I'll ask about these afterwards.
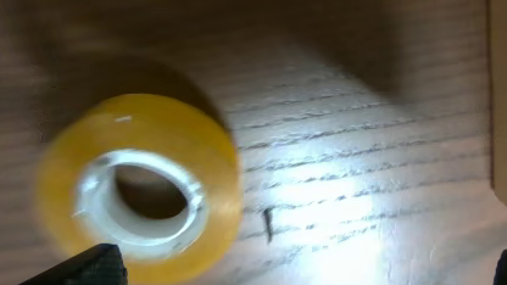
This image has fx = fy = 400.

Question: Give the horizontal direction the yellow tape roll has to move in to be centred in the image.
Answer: Right.

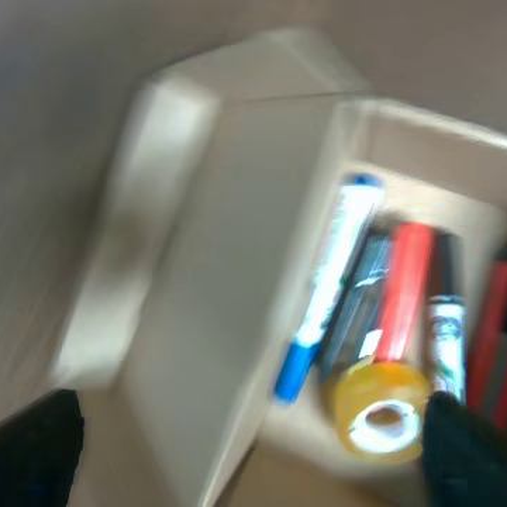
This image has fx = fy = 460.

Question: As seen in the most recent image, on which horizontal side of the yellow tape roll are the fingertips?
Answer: Left.

